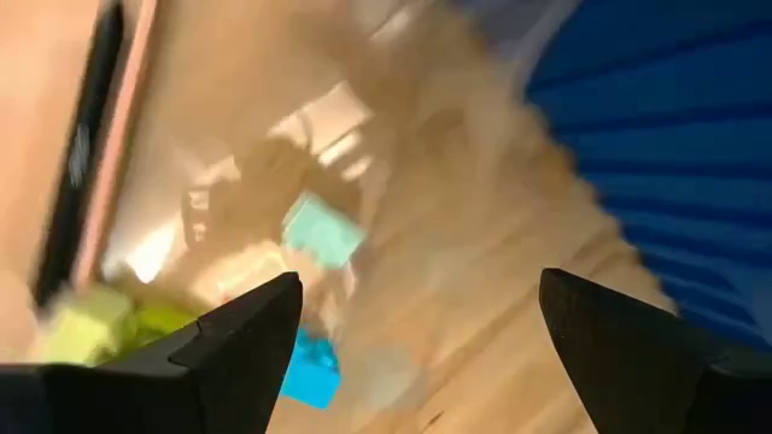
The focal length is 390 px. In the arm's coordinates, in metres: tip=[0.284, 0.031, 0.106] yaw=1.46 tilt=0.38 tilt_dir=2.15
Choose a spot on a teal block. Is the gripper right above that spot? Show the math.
Teal block: pixel (323, 229)
Spot straight below the gripper: (347, 232)
Offset right in the image: about -0.013 m
Offset up in the image: about 0.002 m
Image right, in the arm's axes = (cos(yaw), sin(yaw)) = (cos(1.46), sin(1.46)) = (0.111, 0.994)
Image up, in the arm's axes = (-sin(yaw), cos(yaw)) = (-0.994, 0.111)
Move = offset right * image right + offset up * image up = -0.013 * (0.111, 0.994) + 0.002 * (-0.994, 0.111) = (-0.003, -0.013) m
New position = tip + move = (0.284, 0.031) + (-0.003, -0.013) = (0.281, 0.018) m
Length of the move = sqrt((-0.003)^2 + (-0.013)^2) = 0.013 m
Lined up (within 0.02 m)? 0.013 < 0.02, so yes
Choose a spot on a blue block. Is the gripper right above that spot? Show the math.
Blue block: pixel (311, 368)
Spot straight below the gripper: (347, 232)
Offset right in the image: about -0.024 m
Offset up in the image: about -0.069 m
Image right, in the arm's axes = (cos(yaw), sin(yaw)) = (cos(1.46), sin(1.46)) = (0.111, 0.994)
Image up, in the arm's axes = (-sin(yaw), cos(yaw)) = (-0.994, 0.111)
Move = offset right * image right + offset up * image up = -0.024 * (0.111, 0.994) + (-0.069) * (-0.994, 0.111) = (0.066, -0.032) m
New position = tip + move = (0.284, 0.031) + (0.066, -0.032) = (0.350, -0.001) m
Length of the move = sqrt(0.066^2 + (-0.032)^2) = 0.073 m
Lined up (within 0.02 m)? 0.073 >= 0.02, so no
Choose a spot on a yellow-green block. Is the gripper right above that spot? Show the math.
Yellow-green block: pixel (103, 326)
Spot straight below the gripper: (347, 232)
Offset right in the image: about -0.119 m
Offset up in the image: about -0.039 m
Image right, in the arm's axes = (cos(yaw), sin(yaw)) = (cos(1.46), sin(1.46)) = (0.111, 0.994)
Image up, in the arm's axes = (-sin(yaw), cos(yaw)) = (-0.994, 0.111)
Move = offset right * image right + offset up * image up = -0.119 * (0.111, 0.994) + (-0.039) * (-0.994, 0.111) = (0.026, -0.123) m
New position = tip + move = (0.284, 0.031) + (0.026, -0.123) = (0.310, -0.092) m
Length of the move = sqrt(0.026^2 + (-0.123)^2) = 0.126 m
Lined up (within 0.02 m)? 0.126 >= 0.02, so no
